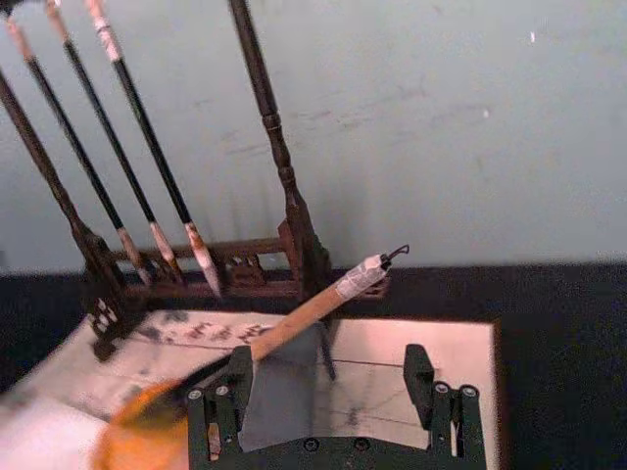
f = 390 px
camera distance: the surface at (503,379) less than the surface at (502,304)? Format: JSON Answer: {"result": true}
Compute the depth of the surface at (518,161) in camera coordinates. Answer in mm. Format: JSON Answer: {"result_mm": 342}
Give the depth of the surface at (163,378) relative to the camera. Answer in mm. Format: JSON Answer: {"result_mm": 376}
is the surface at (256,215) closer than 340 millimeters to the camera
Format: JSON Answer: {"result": false}
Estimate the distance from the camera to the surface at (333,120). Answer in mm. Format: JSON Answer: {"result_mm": 382}
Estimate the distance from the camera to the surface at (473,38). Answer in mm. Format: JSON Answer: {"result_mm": 305}
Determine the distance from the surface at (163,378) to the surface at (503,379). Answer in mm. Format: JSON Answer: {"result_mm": 303}
